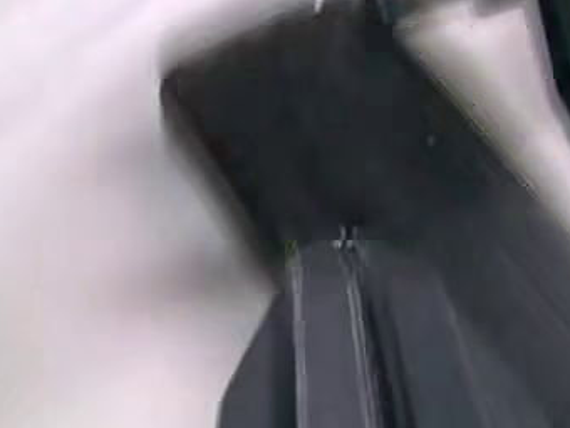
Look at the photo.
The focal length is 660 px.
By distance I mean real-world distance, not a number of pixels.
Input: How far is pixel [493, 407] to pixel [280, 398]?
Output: 2.0 centimeters
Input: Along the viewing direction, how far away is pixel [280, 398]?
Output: 6.3 centimeters
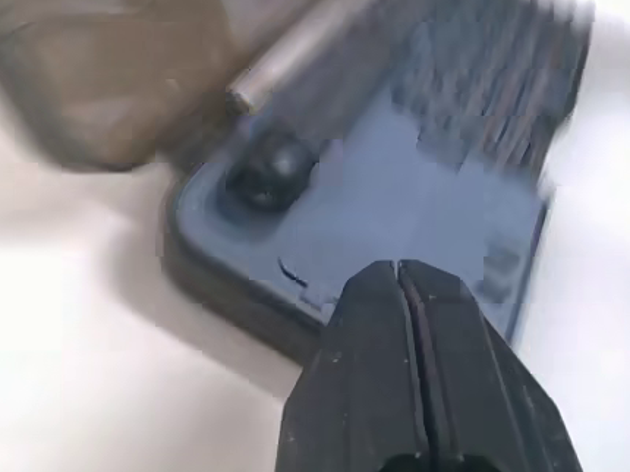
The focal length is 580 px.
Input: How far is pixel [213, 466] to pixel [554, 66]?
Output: 17.5 centimeters
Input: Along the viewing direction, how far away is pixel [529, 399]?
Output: 6.4 centimeters
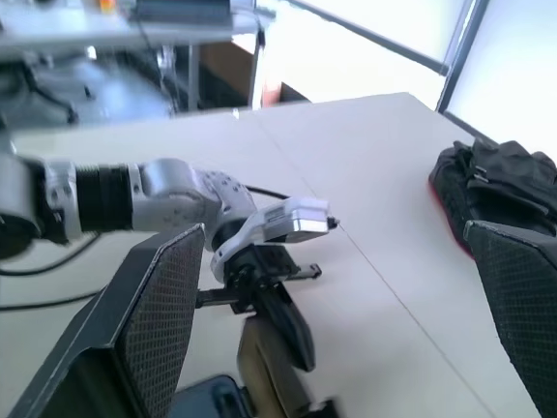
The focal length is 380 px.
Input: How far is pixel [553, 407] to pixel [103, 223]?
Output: 29.4 centimeters
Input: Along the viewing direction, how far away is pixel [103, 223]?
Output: 29.5 centimeters
